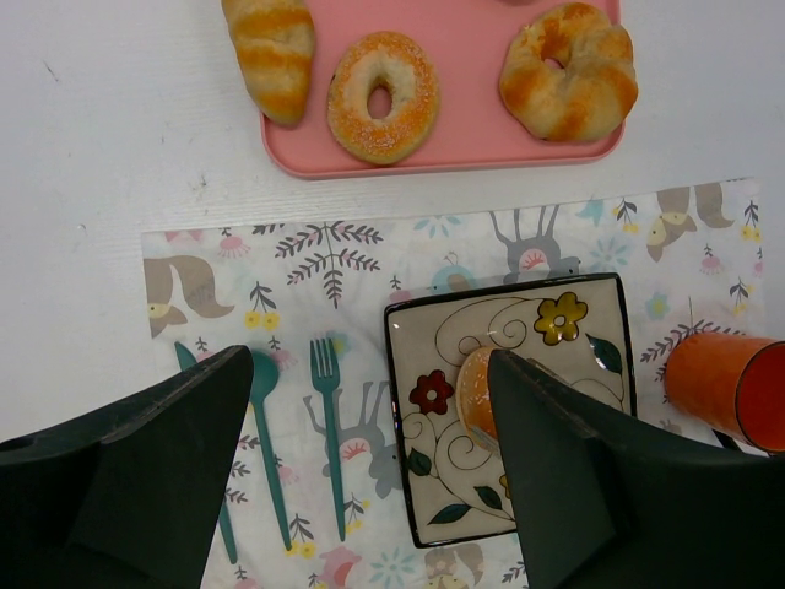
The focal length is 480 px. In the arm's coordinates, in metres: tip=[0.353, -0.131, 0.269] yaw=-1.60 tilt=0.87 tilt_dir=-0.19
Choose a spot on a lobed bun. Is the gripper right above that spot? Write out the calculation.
Lobed bun: at (567, 69)
Where the gripper would land: (326, 314)
Gap right in the image ~ 0.187 m
Gap up in the image ~ 0.197 m
Image right, in the arm's axes = (cos(yaw), sin(yaw)) = (cos(-1.60), sin(-1.60)) = (-0.029, -1.000)
Image up, in the arm's axes = (-sin(yaw), cos(yaw)) = (1.000, -0.029)
Move = gap right * image right + gap up * image up = 0.187 * (-0.029, -1.000) + 0.197 * (1.000, -0.029) = (0.192, -0.193) m
New position = tip + move = (0.353, -0.131) + (0.192, -0.193) = (0.545, -0.324) m
Distance to move = sqrt(0.192**2 + (-0.193)**2) = 0.272 m
Lined up (within 0.02 m)? 0.272 >= 0.02, so no
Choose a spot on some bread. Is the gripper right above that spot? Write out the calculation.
Bread: at (477, 390)
Where the gripper would land: (326, 314)
Gap right in the image ~ 0.114 m
Gap up in the image ~ -0.058 m
Image right, in the arm's axes = (cos(yaw), sin(yaw)) = (cos(-1.60), sin(-1.60)) = (-0.029, -1.000)
Image up, in the arm's axes = (-sin(yaw), cos(yaw)) = (1.000, -0.029)
Move = gap right * image right + gap up * image up = 0.114 * (-0.029, -1.000) + (-0.058) * (1.000, -0.029) = (-0.061, -0.112) m
New position = tip + move = (0.353, -0.131) + (-0.061, -0.112) = (0.292, -0.243) m
Distance to move = sqrt((-0.061)**2 + (-0.112)**2) = 0.128 m
Lined up (within 0.02 m)? 0.128 >= 0.02, so no
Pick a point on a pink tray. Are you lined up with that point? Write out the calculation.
Pink tray: at (466, 111)
Where the gripper would land: (326, 314)
Gap right in the image ~ 0.115 m
Gap up in the image ~ 0.169 m
Image right, in the arm's axes = (cos(yaw), sin(yaw)) = (cos(-1.60), sin(-1.60)) = (-0.029, -1.000)
Image up, in the arm's axes = (-sin(yaw), cos(yaw)) = (1.000, -0.029)
Move = gap right * image right + gap up * image up = 0.115 * (-0.029, -1.000) + 0.169 * (1.000, -0.029) = (0.166, -0.120) m
New position = tip + move = (0.353, -0.131) + (0.166, -0.120) = (0.519, -0.251) m
Distance to move = sqrt(0.166**2 + (-0.120)**2) = 0.205 m
Lined up (within 0.02 m)? 0.205 >= 0.02, so no
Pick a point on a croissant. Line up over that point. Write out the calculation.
Croissant: at (272, 50)
Where the gripper would land: (326, 314)
Gap right in the image ~ -0.041 m
Gap up in the image ~ 0.188 m
Image right, in the arm's axes = (cos(yaw), sin(yaw)) = (cos(-1.60), sin(-1.60)) = (-0.029, -1.000)
Image up, in the arm's axes = (-sin(yaw), cos(yaw)) = (1.000, -0.029)
Move = gap right * image right + gap up * image up = -0.041 * (-0.029, -1.000) + 0.188 * (1.000, -0.029) = (0.189, 0.036) m
New position = tip + move = (0.353, -0.131) + (0.189, 0.036) = (0.542, -0.095) m
Distance to move = sqrt(0.189**2 + 0.036**2) = 0.192 m
Already lined up (within 0.02 m)? 0.192 >= 0.02, so no
